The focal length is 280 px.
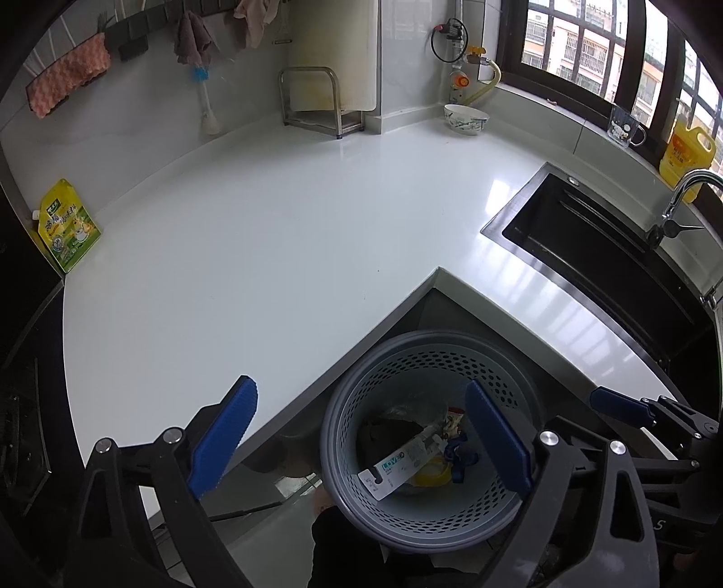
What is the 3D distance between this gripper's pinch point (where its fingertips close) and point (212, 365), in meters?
0.180

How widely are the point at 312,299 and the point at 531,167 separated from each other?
0.565 metres

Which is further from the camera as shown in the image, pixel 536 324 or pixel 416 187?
pixel 416 187

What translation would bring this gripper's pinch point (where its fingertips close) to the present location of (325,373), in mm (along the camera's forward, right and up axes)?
(107, -32, -27)

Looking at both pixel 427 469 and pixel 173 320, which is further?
pixel 427 469

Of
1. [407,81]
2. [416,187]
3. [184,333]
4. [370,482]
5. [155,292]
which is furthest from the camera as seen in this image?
[407,81]

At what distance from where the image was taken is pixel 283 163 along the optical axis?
463 millimetres

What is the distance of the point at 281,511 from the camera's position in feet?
2.425

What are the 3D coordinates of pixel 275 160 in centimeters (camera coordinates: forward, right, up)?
(47.5, -16.9, 28.1)

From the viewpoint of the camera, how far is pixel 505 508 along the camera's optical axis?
21.5 centimetres

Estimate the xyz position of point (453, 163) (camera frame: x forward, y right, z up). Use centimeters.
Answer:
(46.0, 17.6, 26.8)

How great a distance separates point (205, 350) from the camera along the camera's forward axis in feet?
0.801

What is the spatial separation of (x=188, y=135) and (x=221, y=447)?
667 millimetres

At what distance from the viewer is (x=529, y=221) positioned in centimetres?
54.0

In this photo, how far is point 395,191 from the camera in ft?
1.288

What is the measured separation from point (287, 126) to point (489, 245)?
0.595 metres

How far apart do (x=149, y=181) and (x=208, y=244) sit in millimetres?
340

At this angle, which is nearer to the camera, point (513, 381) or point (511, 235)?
point (513, 381)

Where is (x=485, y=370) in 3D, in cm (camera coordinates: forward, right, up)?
(34.4, 16.8, -9.1)

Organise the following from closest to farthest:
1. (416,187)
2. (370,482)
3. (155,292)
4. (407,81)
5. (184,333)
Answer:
(184,333) < (155,292) < (370,482) < (416,187) < (407,81)

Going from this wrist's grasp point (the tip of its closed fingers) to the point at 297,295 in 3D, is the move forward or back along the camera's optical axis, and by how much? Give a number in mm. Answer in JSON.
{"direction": "forward", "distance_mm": 151}

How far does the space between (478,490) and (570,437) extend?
0.292m

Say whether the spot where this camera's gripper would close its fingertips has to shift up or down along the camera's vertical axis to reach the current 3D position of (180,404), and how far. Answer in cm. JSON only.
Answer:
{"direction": "down", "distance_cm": 6.2}

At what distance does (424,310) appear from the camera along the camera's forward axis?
369 millimetres

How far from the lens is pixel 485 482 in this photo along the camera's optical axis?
0.314 meters

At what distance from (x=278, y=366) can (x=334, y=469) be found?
0.122 meters

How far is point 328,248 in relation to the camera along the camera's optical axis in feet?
1.056
